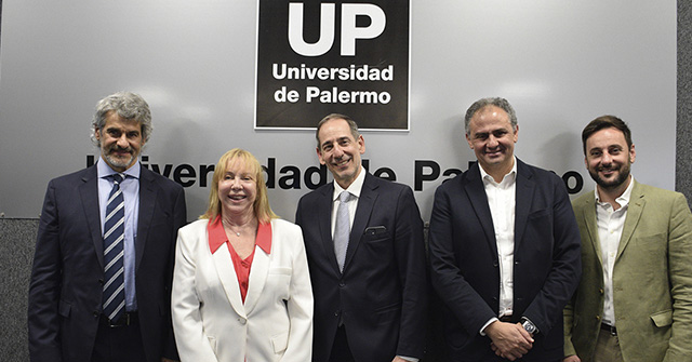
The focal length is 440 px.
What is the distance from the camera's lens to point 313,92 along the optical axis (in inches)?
91.6

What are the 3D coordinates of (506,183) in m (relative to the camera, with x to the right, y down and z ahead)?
(0.69, 0.01, 1.90)

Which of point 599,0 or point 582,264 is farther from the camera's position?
point 599,0

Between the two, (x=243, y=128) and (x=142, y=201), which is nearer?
(x=142, y=201)

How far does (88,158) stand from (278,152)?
1019 millimetres

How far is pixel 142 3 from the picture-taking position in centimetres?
239

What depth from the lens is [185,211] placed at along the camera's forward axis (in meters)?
2.02

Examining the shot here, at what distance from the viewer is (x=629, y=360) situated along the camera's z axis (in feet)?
5.86

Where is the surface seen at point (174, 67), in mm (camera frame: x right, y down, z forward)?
(-913, -605, 2359)

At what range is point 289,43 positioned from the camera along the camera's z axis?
2.33 meters

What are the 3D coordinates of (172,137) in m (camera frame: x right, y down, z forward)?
(-0.92, -0.23, 2.36)

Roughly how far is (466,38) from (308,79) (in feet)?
2.80

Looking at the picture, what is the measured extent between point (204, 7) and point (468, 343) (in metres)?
2.10

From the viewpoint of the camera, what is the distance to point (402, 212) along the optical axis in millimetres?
1875

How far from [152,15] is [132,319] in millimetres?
1578

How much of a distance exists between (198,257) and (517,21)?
76.8 inches

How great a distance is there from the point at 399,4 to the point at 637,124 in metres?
1.38

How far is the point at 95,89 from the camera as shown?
2373 mm

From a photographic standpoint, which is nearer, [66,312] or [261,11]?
[66,312]

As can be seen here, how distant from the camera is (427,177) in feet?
7.54

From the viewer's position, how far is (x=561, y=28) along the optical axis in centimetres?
231
